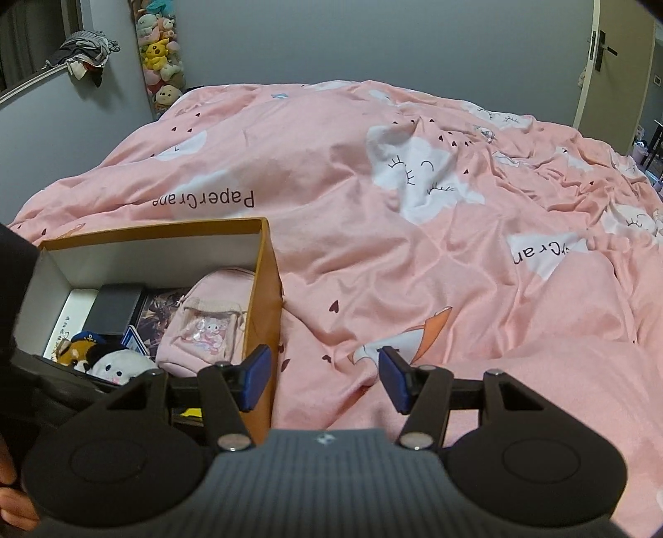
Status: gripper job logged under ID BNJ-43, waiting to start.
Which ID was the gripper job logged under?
The gripper job was logged under ID BNJ-43.
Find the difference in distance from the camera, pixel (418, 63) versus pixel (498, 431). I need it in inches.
Approximately 51.7 inches.
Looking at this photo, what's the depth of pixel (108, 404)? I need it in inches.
Approximately 2.4 inches.
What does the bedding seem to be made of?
Soft woven fabric
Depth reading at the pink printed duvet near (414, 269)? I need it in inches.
Approximately 13.1 inches.
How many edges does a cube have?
A cube has twelve edges.
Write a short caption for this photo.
A gripper reaches toward a bed beside an open box of small belongings.
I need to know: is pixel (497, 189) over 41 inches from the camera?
No.
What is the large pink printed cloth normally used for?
Keeping warm in bed
